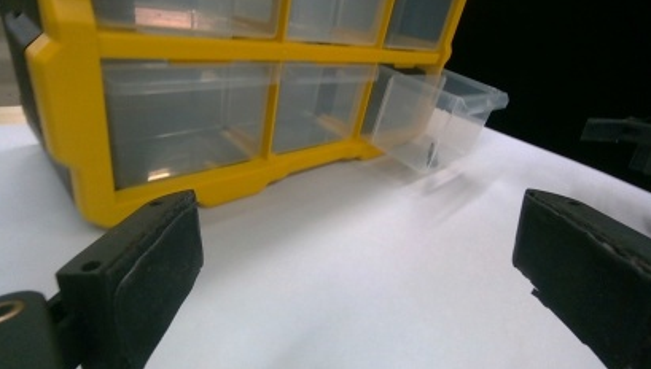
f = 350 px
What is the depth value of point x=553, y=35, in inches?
31 in
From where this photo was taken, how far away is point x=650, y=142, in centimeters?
37 cm
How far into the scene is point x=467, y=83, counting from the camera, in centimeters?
39 cm
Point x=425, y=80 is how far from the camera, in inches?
16 in
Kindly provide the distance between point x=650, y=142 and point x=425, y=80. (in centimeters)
25 cm
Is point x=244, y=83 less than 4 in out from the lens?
no
